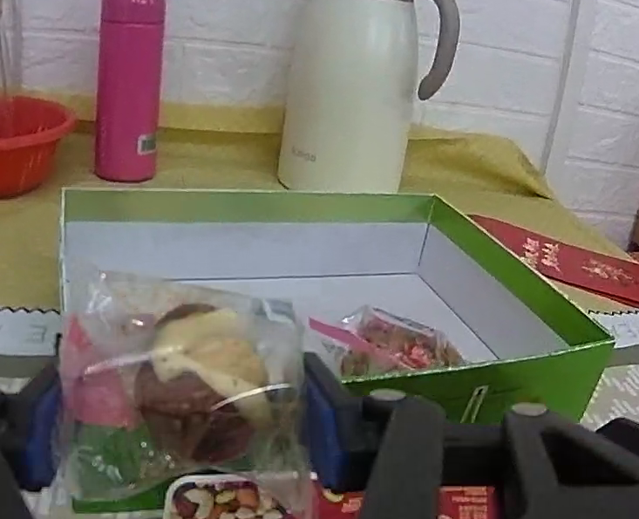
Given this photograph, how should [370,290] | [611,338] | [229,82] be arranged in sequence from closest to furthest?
[611,338] → [370,290] → [229,82]

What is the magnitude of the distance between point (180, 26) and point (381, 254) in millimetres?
344

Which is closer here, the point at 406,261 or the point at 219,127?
the point at 406,261

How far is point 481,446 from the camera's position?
0.099 m

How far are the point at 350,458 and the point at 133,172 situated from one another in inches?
22.04

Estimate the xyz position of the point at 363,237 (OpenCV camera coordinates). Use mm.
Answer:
(33, -16, 489)

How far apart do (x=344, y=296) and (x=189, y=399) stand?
34.9cm

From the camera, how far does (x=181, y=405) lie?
12.8 cm

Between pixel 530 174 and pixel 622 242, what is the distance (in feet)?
0.904

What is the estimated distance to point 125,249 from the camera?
423 mm

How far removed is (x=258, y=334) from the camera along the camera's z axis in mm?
142

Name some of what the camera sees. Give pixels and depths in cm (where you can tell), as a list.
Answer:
- nut packet [226,509]: 22.8 cm
- clear cookie packet [186,387]
- green box [566,304]: 36.6 cm

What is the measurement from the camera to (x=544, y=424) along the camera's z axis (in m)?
0.097

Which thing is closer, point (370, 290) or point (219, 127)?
point (370, 290)

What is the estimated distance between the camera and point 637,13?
30.81 inches

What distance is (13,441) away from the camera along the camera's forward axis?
0.308 ft

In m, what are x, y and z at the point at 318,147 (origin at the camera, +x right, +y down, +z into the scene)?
(0.000, -0.110, 0.639)

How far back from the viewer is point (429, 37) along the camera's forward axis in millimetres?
732
